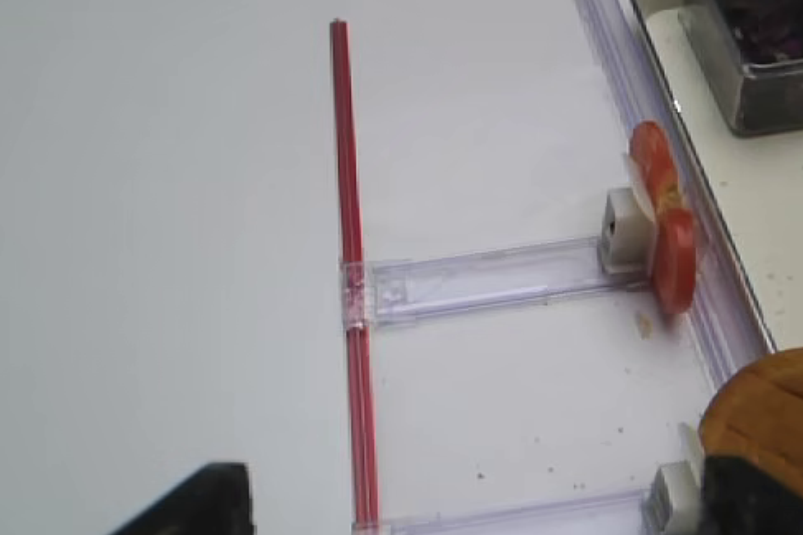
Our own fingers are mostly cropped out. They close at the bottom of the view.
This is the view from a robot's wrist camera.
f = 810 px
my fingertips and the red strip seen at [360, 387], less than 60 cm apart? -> yes
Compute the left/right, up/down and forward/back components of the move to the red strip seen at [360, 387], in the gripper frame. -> left by 5.0 cm; down by 9.4 cm; forward by 24.1 cm
